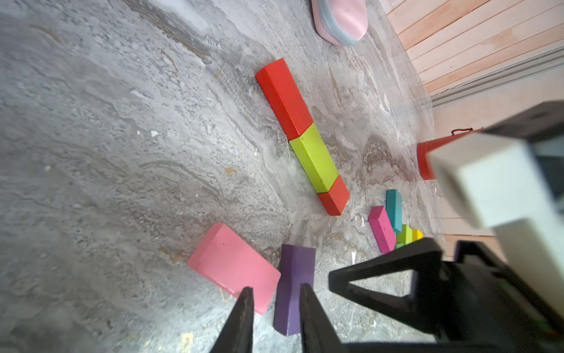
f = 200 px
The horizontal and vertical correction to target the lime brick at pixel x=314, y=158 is 0.035 meters right and 0.021 meters up.
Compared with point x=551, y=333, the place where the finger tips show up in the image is higher.
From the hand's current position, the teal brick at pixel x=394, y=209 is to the right.
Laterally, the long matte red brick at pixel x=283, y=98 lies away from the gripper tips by 0.006 meters right.
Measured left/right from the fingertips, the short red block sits 0.058 meters right.
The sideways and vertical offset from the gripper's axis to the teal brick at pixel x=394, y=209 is 0.182 meters right and 0.088 meters down.
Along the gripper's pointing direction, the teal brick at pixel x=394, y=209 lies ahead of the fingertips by 0.191 meters.
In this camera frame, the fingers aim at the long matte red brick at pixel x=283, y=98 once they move up.
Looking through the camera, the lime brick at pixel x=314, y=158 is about 0.184 meters away.
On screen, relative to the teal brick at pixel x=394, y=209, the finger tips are lower.
